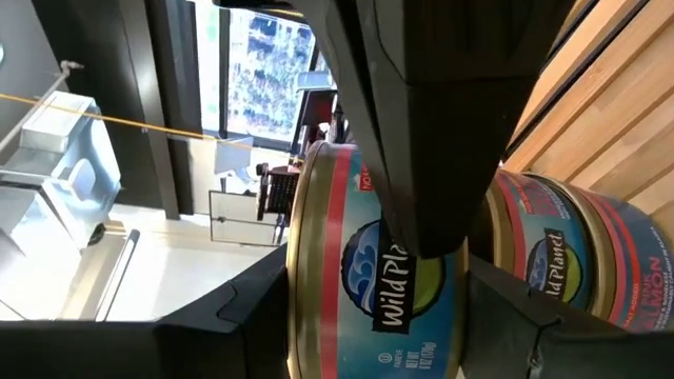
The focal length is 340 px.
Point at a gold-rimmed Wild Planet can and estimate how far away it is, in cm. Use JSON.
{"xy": [377, 299], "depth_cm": 8.2}
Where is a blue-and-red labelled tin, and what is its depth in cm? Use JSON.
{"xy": [553, 251], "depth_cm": 10.5}
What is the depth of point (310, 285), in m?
0.08
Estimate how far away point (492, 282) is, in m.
0.07
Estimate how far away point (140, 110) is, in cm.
348.2
